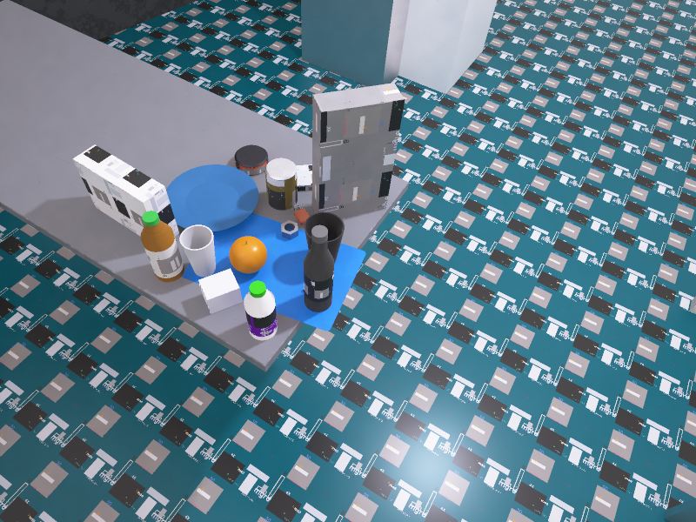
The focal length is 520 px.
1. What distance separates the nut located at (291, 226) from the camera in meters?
1.23 metres.
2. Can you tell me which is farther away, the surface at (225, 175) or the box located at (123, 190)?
The surface at (225, 175).
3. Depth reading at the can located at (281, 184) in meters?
1.19 metres.
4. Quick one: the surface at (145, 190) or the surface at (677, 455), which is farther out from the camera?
The surface at (677, 455).
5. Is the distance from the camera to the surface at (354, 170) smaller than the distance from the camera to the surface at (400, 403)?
Yes.
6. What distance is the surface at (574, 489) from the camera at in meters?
1.79 metres.
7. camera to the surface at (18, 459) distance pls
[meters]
1.74 metres.
